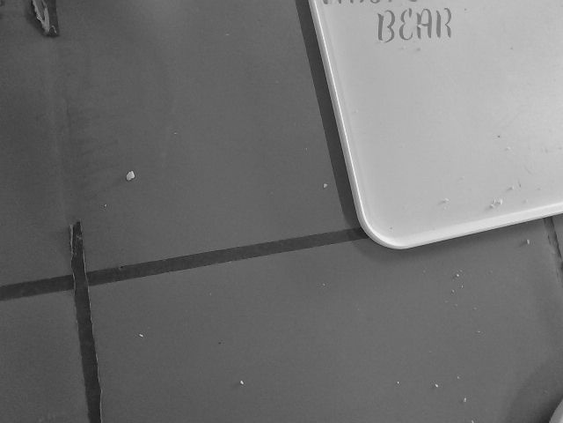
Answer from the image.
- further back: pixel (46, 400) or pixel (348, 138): Pixel (348, 138)
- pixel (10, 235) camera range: 0.26 metres
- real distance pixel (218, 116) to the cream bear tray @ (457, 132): 0.21 metres
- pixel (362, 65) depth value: 0.35 metres
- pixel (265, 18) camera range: 0.33 metres
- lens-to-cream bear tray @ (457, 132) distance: 0.36 metres
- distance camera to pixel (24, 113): 0.27 metres
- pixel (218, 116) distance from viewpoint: 0.31 metres
